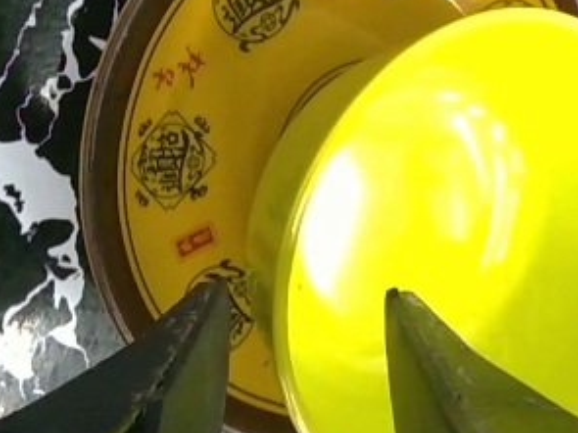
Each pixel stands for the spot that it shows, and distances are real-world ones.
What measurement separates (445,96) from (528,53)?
1.04 inches

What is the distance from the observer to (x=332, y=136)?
13.7cm

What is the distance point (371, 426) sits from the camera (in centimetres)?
18.1

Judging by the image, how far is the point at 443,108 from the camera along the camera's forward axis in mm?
192

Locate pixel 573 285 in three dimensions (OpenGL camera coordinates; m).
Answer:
(0.076, -0.018, -0.202)

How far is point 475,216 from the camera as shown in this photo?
0.208 metres

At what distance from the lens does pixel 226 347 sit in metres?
0.149

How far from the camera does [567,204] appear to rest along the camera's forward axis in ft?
0.656

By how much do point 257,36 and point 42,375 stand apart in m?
0.095

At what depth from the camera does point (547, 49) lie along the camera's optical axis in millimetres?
165

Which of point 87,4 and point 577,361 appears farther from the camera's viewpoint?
point 577,361

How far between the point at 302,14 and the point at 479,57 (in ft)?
0.147

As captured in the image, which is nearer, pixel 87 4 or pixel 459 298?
pixel 87 4

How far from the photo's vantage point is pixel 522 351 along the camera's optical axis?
20.5cm

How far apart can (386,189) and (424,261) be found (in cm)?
2.5

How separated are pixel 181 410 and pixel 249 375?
9.9 cm

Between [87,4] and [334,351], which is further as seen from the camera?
[334,351]

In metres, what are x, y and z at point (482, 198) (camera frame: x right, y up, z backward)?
(0.053, 0.005, -0.206)

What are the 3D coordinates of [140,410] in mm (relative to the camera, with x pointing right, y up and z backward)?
(-17, -22, -87)

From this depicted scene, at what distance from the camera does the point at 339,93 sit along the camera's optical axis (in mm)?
154
